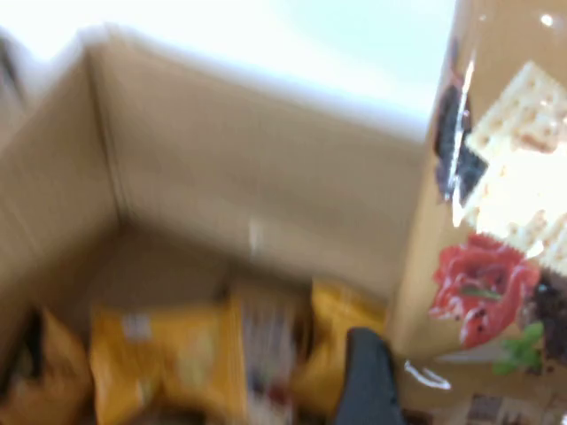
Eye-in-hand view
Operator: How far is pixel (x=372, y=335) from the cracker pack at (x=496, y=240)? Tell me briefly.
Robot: ~31 mm
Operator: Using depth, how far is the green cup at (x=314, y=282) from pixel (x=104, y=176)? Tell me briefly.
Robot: I can't tell, because I don't see any green cup.
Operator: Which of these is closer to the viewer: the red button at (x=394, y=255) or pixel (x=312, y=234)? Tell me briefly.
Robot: The camera can't see the red button from here.
